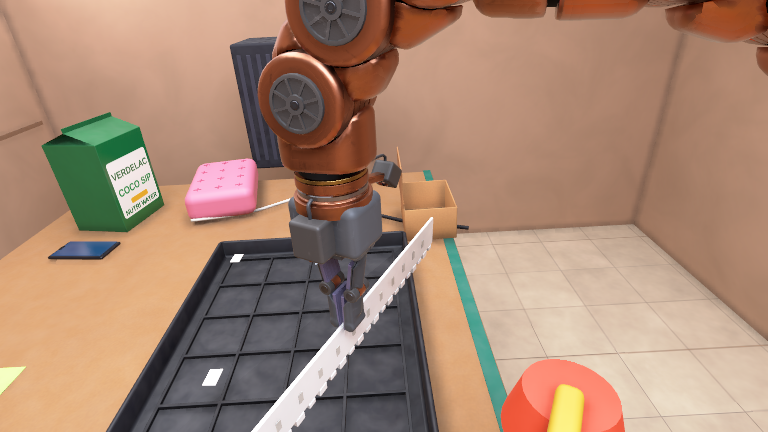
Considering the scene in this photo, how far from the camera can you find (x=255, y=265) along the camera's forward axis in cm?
113.1

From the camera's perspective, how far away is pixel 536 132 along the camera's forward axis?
7.847 feet

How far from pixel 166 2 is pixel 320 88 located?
7.334 ft

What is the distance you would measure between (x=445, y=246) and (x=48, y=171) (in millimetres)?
2288

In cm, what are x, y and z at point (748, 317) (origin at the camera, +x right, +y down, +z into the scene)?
(162.8, 45.3, 187.1)

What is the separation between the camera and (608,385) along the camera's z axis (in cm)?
41.4

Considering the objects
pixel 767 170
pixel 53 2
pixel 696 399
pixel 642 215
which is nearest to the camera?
pixel 696 399

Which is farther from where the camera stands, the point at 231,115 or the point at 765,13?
the point at 231,115

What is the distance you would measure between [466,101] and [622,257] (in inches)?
49.17

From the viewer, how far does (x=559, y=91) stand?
228.7 centimetres

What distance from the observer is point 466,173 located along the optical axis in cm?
249.7

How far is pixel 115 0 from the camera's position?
6.646 ft

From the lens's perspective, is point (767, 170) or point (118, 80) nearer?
point (767, 170)

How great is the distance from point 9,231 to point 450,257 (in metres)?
2.16

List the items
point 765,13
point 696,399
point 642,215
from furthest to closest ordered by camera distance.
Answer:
point 642,215 > point 696,399 > point 765,13

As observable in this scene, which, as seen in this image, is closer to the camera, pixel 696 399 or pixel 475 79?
pixel 696 399

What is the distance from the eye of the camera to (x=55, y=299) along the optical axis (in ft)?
3.45

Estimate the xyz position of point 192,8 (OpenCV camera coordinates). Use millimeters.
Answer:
(-938, -1016, 2051)

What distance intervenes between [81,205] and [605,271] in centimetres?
237.5

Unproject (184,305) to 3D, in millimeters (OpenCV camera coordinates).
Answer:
(-440, 197, 923)

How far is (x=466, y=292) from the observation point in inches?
39.29

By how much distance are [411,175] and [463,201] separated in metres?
1.00

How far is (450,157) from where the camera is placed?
96.36 inches
